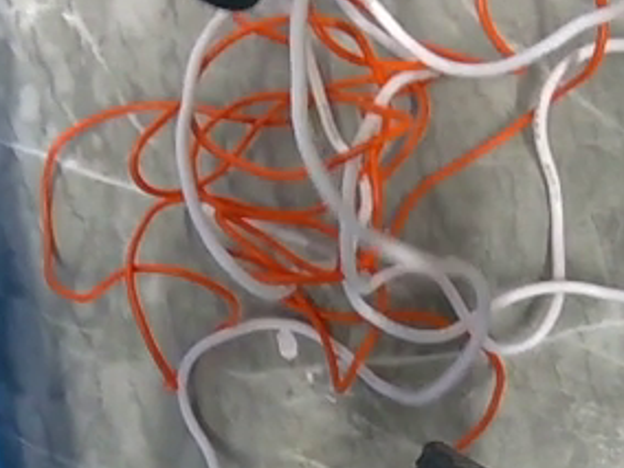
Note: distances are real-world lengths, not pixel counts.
[INFO] pixel (273, 299) to pixel (387, 433) straight line: 4.4 centimetres
[INFO] pixel (310, 99) depth estimate: 22.6 centimetres
[INFO] pixel (508, 427) depth from viewpoint: 20.9 centimetres
[INFO] depth of pixel (387, 433): 21.3 centimetres
[INFO] pixel (201, 42) depth value: 23.3 centimetres
[INFO] distance between pixel (310, 99) and pixel (473, 18): 4.3 centimetres
[INFO] range to pixel (273, 299): 22.2 centimetres
[INFO] range to pixel (473, 18): 22.3 centimetres
